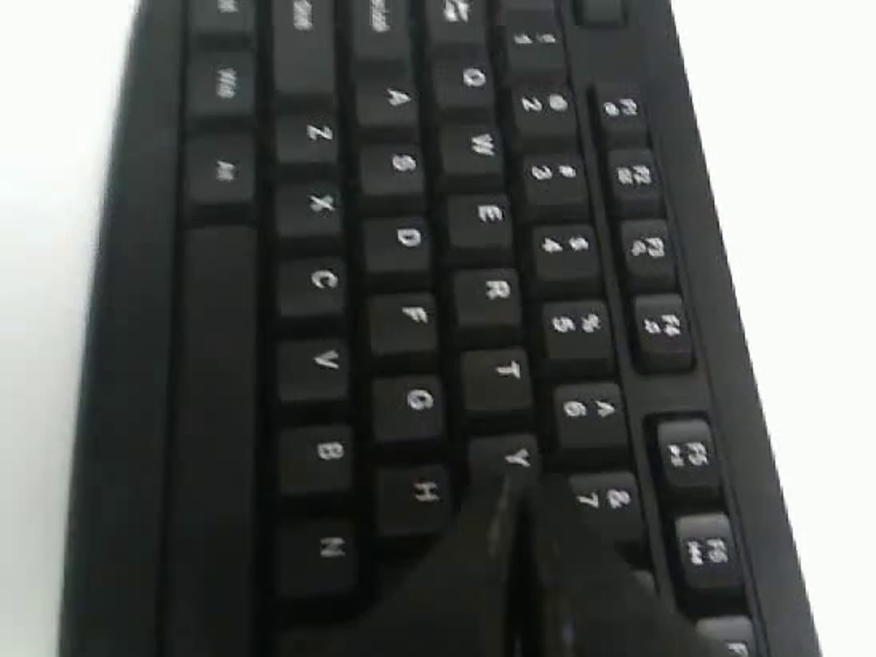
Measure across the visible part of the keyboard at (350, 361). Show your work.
True span: about 14.1 cm
Edge pixels: (84, 389), (739, 321)
Span in pixels = sqrt((739 - 84)^2 + (389 - 321)^2) = 659 px
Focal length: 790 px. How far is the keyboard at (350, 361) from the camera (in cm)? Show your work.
Depth = focal length * true span / span in pixels = 790 * 14.1 / 659 = 16.9 cm
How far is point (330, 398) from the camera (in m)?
0.162
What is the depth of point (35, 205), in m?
0.193
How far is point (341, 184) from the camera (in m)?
0.181
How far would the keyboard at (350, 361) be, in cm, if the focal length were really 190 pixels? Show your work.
Depth = focal length * true span / span in pixels = 190 * 14.1 / 659 = 4.1 cm
